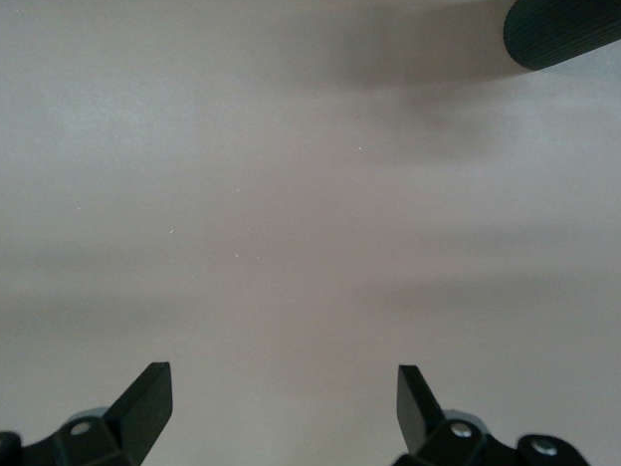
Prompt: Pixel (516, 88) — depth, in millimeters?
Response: The camera is 501 mm from pixel (516, 88).

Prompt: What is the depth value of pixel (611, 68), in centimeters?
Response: Looks like 49.7 cm.

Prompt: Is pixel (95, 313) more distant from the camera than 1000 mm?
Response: no

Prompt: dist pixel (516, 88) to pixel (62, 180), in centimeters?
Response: The distance is about 62.3 cm.

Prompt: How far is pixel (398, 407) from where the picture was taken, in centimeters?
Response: 14.6 cm or so.

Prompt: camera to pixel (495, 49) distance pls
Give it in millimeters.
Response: Approximately 493 mm.

